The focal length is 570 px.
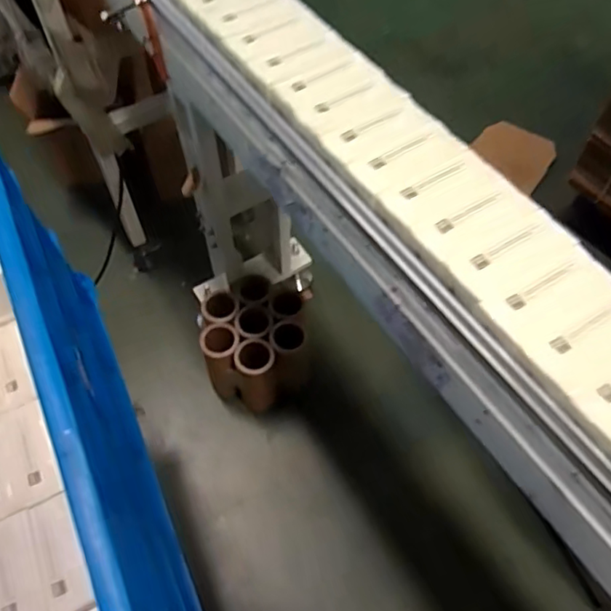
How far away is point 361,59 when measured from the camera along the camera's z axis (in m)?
0.78

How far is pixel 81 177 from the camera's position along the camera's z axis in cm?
187.9

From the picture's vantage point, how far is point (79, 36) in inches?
47.27

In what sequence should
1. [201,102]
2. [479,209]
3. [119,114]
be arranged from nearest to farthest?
1. [479,209]
2. [201,102]
3. [119,114]

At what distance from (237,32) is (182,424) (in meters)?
1.08

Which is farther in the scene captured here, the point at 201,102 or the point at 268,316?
the point at 268,316

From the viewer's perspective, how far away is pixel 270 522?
4.770ft

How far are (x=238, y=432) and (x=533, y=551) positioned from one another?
0.81m

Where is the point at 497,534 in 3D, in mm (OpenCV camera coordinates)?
(498, 594, 1473)

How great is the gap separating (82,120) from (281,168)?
32.07 inches

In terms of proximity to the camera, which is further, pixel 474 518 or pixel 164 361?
pixel 164 361

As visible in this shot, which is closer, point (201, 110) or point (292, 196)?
point (292, 196)

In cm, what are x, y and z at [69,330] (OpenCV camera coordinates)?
(-33.9, 3.6, 81.6)

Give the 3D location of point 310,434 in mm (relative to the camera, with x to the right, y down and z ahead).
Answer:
(16, 375, 1649)

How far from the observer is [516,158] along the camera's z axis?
211.3 cm

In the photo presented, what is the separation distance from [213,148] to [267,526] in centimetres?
93.6

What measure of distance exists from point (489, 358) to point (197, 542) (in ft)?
3.59

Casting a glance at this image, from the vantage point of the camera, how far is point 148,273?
6.037ft

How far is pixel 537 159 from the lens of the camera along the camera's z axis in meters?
2.09

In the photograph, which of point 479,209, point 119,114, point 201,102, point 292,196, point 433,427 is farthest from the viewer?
point 433,427

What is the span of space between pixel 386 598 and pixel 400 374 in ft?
1.92

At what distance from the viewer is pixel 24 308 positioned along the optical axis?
523 millimetres

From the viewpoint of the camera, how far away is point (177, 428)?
1572 millimetres
